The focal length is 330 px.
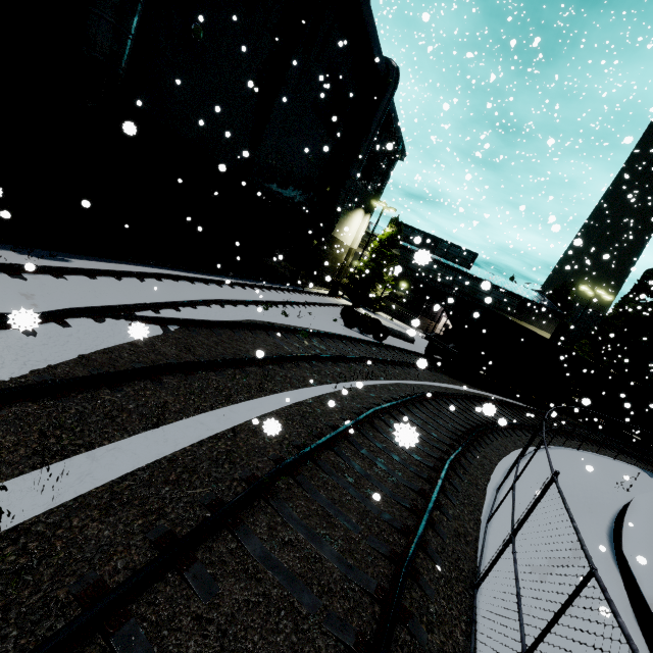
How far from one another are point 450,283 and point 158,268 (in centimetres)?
2968

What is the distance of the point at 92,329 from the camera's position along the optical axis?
637 centimetres

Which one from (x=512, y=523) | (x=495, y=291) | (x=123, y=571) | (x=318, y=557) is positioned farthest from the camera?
(x=495, y=291)

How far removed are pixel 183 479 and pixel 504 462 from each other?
31.9 ft

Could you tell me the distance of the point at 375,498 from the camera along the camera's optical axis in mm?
4559

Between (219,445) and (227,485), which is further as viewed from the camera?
(219,445)

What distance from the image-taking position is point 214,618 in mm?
2938

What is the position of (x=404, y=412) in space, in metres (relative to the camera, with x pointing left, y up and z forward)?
(-2.36, -2.60, 9.85)

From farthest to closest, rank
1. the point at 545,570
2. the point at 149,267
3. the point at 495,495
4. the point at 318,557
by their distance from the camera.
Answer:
the point at 149,267 → the point at 495,495 → the point at 545,570 → the point at 318,557

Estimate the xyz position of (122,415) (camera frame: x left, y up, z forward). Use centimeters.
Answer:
(300, -132, 482)

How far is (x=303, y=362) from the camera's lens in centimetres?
1012

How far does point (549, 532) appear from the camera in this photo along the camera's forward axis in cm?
734

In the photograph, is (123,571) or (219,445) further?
(219,445)

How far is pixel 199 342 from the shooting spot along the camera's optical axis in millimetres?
8219

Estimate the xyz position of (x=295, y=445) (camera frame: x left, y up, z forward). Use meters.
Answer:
(0.56, -2.13, 5.84)

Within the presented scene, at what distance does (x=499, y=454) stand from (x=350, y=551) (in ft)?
27.2

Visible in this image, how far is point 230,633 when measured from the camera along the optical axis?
2.89 meters

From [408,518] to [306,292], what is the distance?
784 inches

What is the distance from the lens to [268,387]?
779 centimetres

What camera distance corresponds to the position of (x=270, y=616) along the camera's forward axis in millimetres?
3154

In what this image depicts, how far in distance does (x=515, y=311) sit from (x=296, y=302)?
25.4 m

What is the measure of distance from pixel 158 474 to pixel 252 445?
157cm
